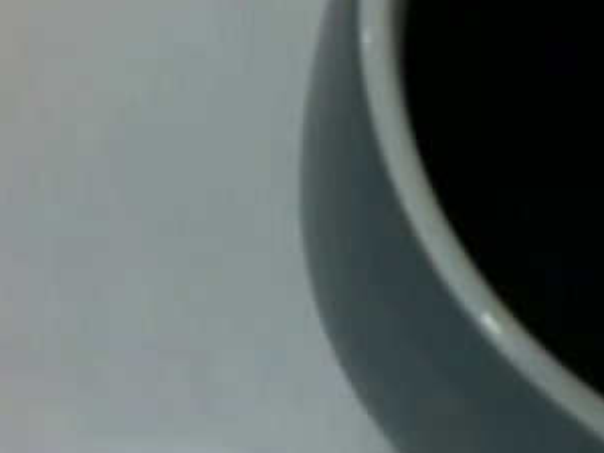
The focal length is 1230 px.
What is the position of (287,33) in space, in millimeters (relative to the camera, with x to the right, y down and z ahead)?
(-2, -31, 201)

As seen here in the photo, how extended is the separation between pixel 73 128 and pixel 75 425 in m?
0.05

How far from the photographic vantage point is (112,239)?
19.4 centimetres

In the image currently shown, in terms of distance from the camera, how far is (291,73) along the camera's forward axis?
0.656ft

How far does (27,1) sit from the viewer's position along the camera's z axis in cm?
20.3

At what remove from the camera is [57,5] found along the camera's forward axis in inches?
7.97

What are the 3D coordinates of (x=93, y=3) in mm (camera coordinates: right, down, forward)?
(-33, -35, 202)

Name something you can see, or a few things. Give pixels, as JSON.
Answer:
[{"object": "cup", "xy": [578, 423]}]

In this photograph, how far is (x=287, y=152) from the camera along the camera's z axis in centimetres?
19.7

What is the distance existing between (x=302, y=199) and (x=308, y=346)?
0.02 meters

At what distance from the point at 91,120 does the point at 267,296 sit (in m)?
0.04

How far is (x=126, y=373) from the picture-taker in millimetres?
190

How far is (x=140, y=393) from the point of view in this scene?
0.621 feet

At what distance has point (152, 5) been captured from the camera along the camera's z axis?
0.664ft

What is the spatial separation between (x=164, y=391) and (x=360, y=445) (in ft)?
0.10
